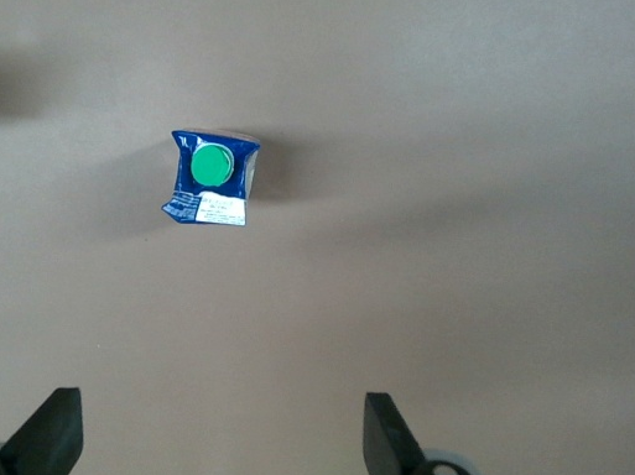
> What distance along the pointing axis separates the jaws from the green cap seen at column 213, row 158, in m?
0.215 meters
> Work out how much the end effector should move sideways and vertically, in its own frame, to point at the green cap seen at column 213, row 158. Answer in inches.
left 0.8 inches / up 4.1 inches
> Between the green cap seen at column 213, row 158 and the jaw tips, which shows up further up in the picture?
the green cap seen at column 213, row 158
